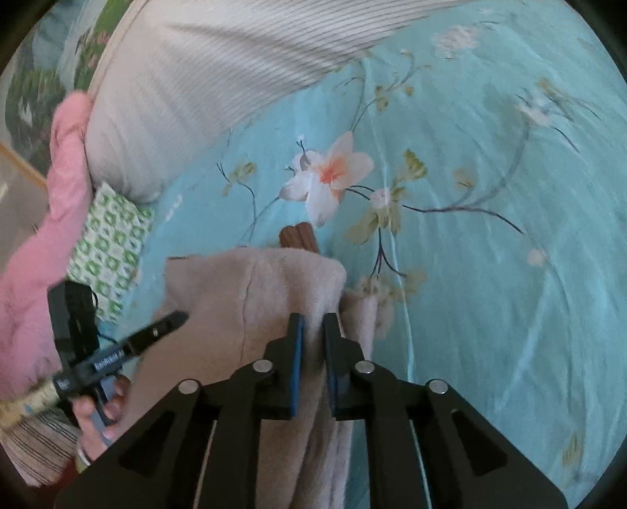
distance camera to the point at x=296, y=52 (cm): 27.2
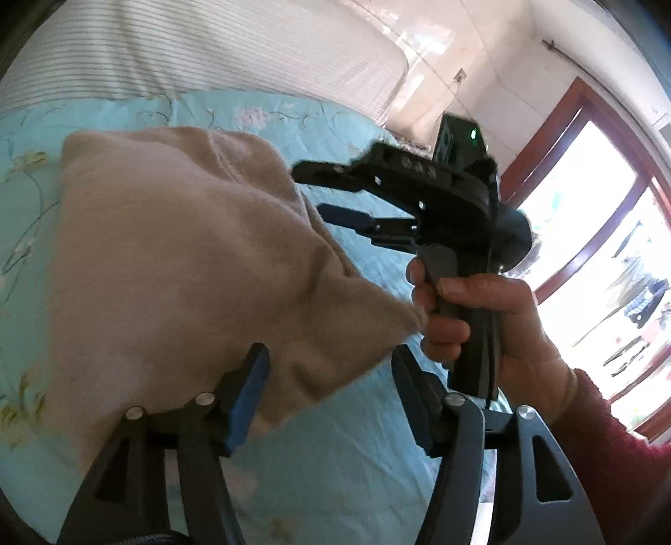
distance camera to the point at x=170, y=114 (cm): 25.9
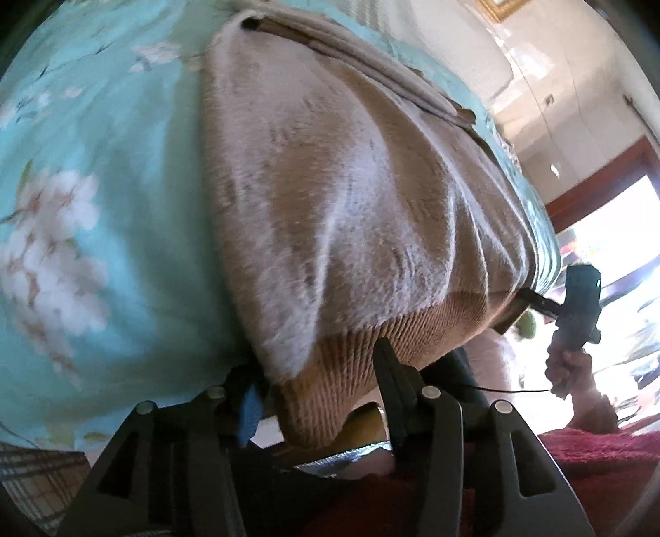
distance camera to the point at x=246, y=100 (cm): 12.3
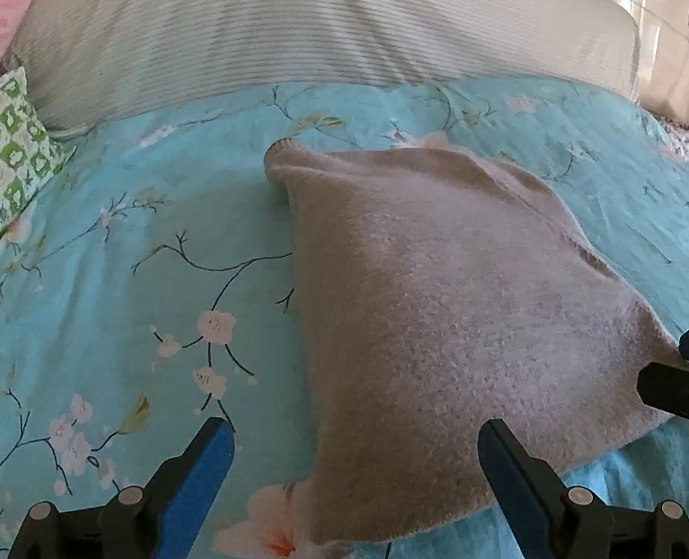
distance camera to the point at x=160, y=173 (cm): 36.7
